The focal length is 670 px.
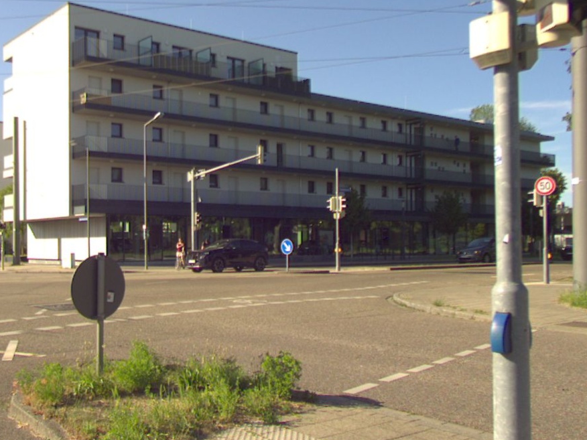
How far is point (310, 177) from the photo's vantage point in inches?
2180

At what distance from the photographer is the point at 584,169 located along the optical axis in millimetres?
16063

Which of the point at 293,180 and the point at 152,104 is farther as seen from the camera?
the point at 293,180

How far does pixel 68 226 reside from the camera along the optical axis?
4419 centimetres

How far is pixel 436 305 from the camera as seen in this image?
14049 millimetres

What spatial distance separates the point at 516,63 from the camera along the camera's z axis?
327cm

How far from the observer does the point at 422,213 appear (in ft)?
207

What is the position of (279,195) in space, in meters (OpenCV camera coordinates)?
(-1.17, -1.83, 52.83)

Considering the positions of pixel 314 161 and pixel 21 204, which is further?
pixel 314 161

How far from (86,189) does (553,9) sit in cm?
3996

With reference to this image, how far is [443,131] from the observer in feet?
226

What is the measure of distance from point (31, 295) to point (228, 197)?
34.2m

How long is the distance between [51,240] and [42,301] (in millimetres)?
34443

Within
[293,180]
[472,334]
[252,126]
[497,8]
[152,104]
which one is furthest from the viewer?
[293,180]

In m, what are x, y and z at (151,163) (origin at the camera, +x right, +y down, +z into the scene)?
(-9.18, -3.65, 42.89)

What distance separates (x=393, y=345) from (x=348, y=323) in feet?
7.65

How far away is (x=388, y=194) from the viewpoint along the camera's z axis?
207 feet

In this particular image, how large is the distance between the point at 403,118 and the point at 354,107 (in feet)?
25.8

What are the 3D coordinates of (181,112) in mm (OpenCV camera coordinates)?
(-7832, -7332, 46602)

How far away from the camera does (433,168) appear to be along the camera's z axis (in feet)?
221

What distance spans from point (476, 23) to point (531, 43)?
0.28 meters

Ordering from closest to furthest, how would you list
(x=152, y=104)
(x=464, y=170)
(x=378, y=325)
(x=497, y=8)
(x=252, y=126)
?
(x=497, y=8) → (x=378, y=325) → (x=152, y=104) → (x=252, y=126) → (x=464, y=170)

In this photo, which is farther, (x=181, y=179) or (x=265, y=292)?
(x=181, y=179)
